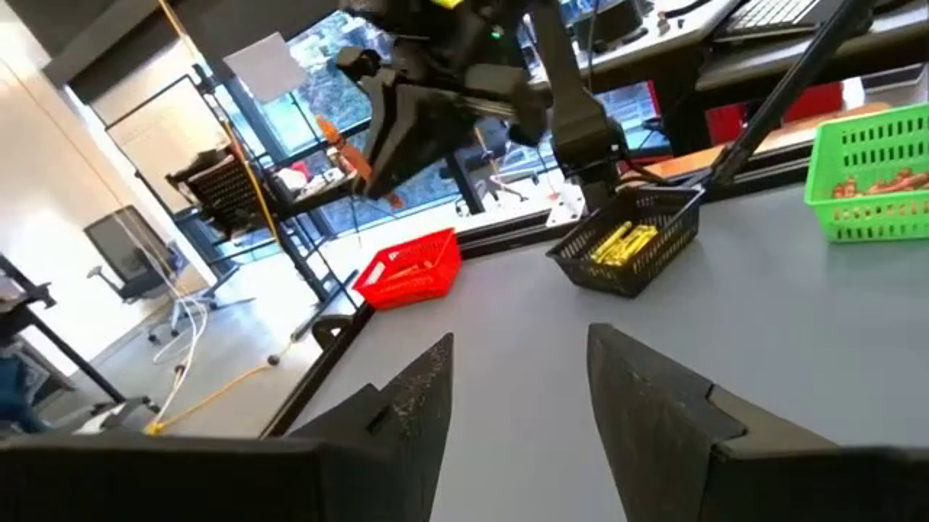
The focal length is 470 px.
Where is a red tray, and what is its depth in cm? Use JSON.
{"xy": [408, 276], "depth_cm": 68.2}
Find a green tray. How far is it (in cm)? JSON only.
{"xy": [865, 145], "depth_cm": 47.8}
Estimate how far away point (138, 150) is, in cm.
379.5
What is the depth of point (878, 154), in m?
0.47
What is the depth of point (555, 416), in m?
0.41
